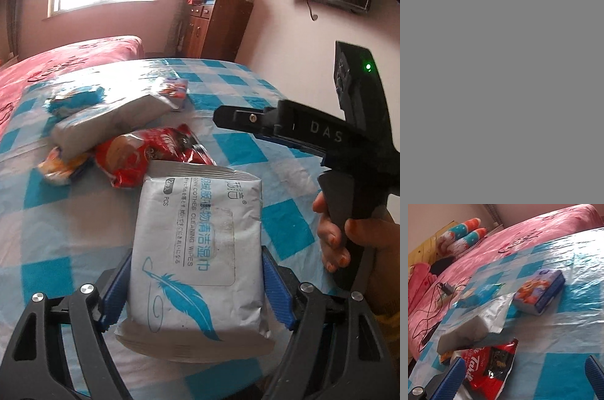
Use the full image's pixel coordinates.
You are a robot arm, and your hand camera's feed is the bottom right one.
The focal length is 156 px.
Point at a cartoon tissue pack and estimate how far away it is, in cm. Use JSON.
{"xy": [540, 292], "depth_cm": 19.9}
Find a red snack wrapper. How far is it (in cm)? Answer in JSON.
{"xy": [490, 370], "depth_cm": 15.2}
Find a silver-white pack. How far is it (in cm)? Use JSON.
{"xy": [475, 325], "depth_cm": 18.0}
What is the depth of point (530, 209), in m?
2.267
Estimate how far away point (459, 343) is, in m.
0.207
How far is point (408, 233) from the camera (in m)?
1.571
